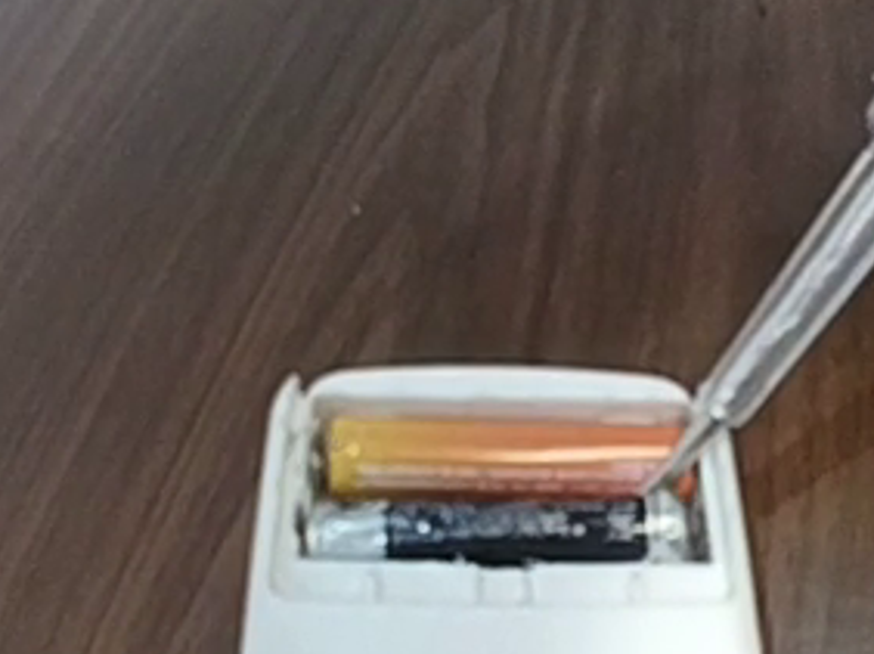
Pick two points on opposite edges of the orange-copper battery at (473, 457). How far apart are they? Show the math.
Physical size ≈ 3.9 cm
Edges: (323, 457), (664, 457)
Apparent size = 664 - 323 = 341 px
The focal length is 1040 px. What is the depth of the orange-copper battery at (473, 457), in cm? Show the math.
Depth = focal length * physical size / apparent size = 1040 * 3.9 / 341 = 11.9 cm
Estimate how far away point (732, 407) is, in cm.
11.6
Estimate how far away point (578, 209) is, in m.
0.166
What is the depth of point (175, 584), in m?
0.151
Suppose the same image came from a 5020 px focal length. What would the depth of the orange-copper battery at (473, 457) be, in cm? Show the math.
Depth = focal length * physical size / apparent size = 5020 * 3.9 / 341 = 57.4 cm
